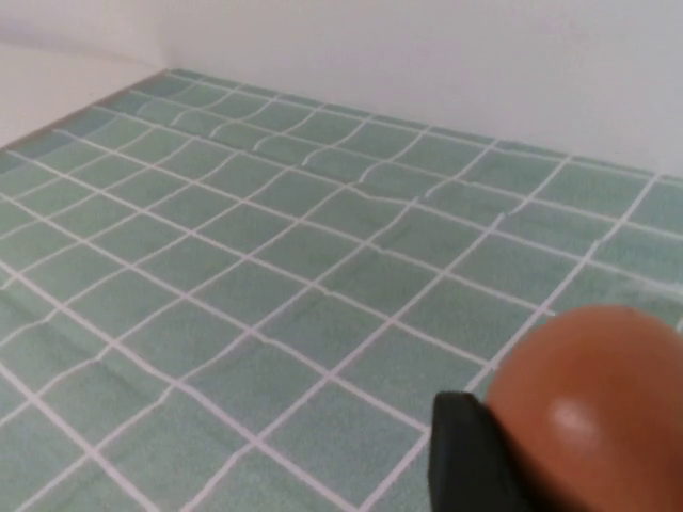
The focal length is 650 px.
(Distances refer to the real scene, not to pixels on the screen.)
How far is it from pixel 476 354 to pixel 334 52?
27.9 cm

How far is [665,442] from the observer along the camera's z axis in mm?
97

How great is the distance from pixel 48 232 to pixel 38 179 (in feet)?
0.268

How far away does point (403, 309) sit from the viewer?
0.926ft

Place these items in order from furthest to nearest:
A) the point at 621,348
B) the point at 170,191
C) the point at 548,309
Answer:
1. the point at 170,191
2. the point at 548,309
3. the point at 621,348

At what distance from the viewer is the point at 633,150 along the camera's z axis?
1.132 feet

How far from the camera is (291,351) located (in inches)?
10.68

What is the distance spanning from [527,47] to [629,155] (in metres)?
0.079

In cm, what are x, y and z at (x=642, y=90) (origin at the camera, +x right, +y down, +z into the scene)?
(15.1, -8.9, 32.4)

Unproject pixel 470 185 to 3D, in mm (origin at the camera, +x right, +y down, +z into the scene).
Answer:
(72, -47, 360)

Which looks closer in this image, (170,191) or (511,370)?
(511,370)

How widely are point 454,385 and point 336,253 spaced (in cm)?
10.7

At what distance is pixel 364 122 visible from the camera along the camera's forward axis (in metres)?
0.447

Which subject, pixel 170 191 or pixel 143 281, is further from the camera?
pixel 170 191

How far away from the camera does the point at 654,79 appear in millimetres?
317

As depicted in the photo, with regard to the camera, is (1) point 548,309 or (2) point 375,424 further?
(1) point 548,309

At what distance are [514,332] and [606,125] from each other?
0.151m

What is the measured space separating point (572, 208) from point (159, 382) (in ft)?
0.703

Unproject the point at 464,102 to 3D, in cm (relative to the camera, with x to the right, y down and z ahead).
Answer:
(7.7, -10.3, 40.2)

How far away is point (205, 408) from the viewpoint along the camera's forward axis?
9.94 inches

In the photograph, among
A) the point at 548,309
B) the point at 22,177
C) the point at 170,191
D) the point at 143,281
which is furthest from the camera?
the point at 22,177

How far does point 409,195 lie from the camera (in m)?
0.361

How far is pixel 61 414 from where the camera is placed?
261mm
